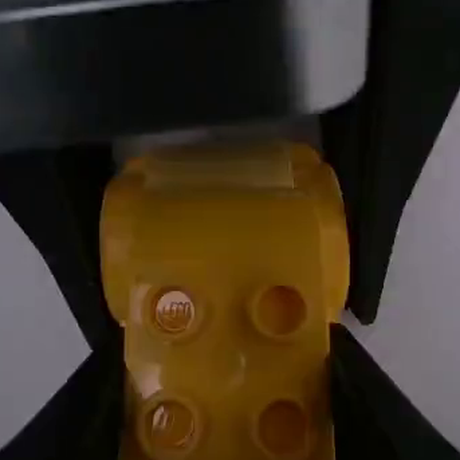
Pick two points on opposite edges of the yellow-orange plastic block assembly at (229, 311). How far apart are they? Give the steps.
True size: about 3.8 cm
Edges: (111, 311), (341, 311)
Size in pixels = 341 - 111 = 230 px
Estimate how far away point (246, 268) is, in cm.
7.9
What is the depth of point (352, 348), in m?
0.080
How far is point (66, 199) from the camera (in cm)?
9.9
